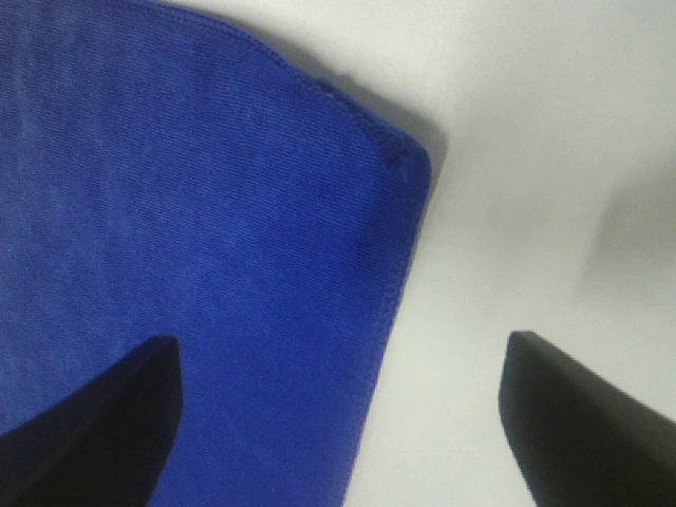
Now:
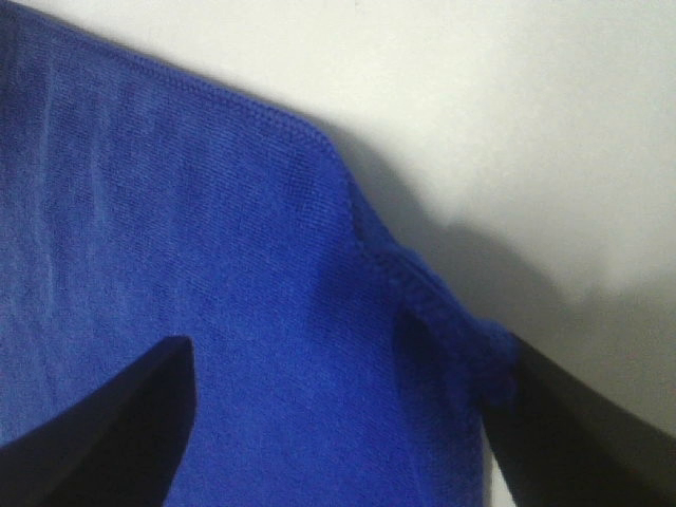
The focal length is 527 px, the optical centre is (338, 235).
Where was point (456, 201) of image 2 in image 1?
[336, 69]
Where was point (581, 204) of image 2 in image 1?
[417, 58]
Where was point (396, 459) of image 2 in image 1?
[311, 276]
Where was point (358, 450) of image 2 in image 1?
[283, 277]
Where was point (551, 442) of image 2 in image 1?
on the gripper
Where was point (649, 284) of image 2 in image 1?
[463, 109]
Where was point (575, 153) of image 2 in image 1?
[410, 21]
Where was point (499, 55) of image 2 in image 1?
out of view
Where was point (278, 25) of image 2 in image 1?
out of view
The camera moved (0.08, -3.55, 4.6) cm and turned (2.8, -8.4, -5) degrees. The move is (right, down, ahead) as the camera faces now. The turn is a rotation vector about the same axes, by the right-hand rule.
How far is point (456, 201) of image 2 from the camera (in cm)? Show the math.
Same point in image 1: (336, 69)
Lens distortion: small
Corrected for the turn = (336, 69) rotated by (-2.8, 8.4, 5) degrees = (427, 99)
Shift in y = 99 - 201 = -102 px
Pixels from centre = 99 - 235 = -136 px
Depth = (focal length × move down - pixels from centre × move ahead) / shift = (527 × (-3.55) - (-136) × 4.6) / (-102) = (-1870.85 - (-625.6)) / (-102) = -1245.25 / (-102) = 12.2 cm
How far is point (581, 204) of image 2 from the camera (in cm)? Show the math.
Same point in image 1: (417, 58)
Lens distortion: small
Corrected for the turn = (417, 58) rotated by (-2.8, 8.4, 5) degrees = (511, 92)
Shift in y = 92 - 204 = -112 px
Pixels from centre = 92 - 235 = -143 px
Depth = (focal length × move down - pixels from centre × move ahead) / shift = (527 × (-3.55) - (-143) × 4.6) / (-112) = (-1870.85 - (-657.8)) / (-112) = -1213.05 / (-112) = 10.8 cm
